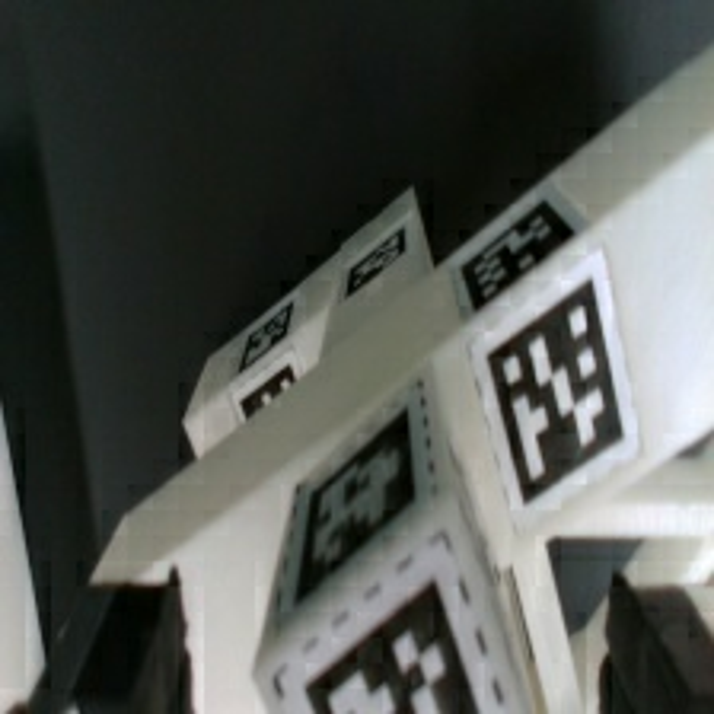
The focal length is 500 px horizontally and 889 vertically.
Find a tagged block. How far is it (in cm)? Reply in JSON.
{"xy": [384, 594], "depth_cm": 6.3}
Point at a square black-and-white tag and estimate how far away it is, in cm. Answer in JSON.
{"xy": [553, 377], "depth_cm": 9.2}
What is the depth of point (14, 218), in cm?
19.8
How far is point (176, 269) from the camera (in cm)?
19.8
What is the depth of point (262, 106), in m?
0.18
